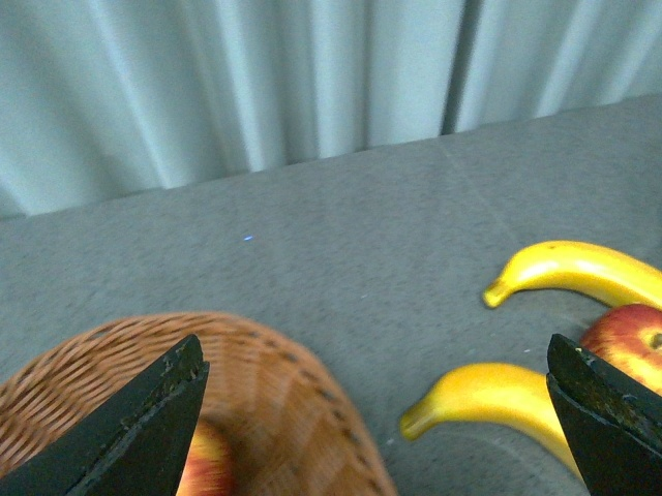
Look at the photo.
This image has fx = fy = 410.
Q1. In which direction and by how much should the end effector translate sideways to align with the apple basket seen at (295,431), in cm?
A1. 3.0 cm to the left

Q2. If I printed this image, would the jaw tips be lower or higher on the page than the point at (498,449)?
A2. higher

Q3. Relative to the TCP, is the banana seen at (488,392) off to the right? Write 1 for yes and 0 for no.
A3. 1

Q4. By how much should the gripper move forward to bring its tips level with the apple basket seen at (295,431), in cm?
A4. approximately 8.1 cm

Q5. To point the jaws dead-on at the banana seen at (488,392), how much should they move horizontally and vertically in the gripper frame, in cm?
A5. 9.2 cm to the right, 13.8 cm down

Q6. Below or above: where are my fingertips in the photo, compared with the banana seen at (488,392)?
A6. above

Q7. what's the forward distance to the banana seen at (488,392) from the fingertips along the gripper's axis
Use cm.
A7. approximately 10.6 cm

